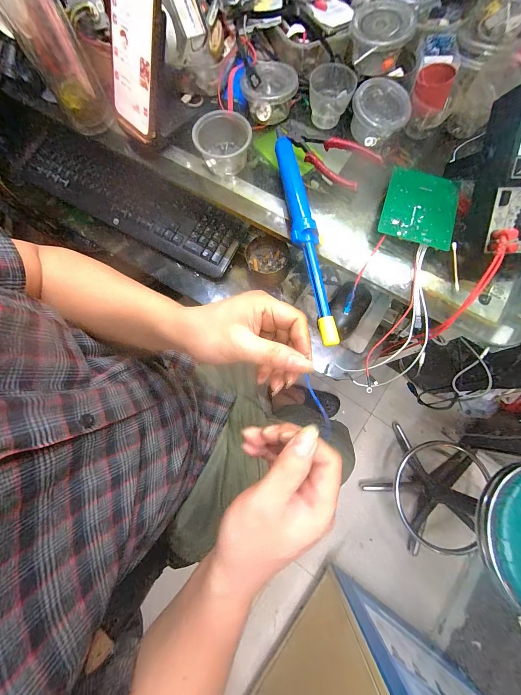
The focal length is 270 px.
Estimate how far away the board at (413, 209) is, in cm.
35.5
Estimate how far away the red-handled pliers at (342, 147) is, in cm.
38.4
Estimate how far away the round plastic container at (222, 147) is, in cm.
37.6
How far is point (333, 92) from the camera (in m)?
0.370
